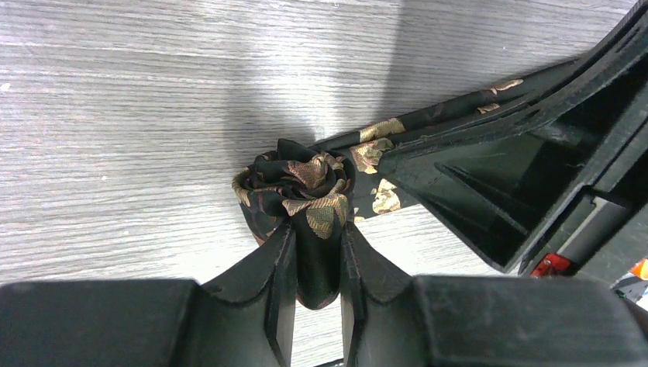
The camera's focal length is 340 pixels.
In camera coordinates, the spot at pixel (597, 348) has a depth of 0.030 m.
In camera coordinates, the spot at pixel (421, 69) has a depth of 0.184 m.
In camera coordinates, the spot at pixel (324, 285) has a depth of 0.130 m.
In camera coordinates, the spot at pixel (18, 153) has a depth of 0.130 m.
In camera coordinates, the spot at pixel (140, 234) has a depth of 0.164 m.
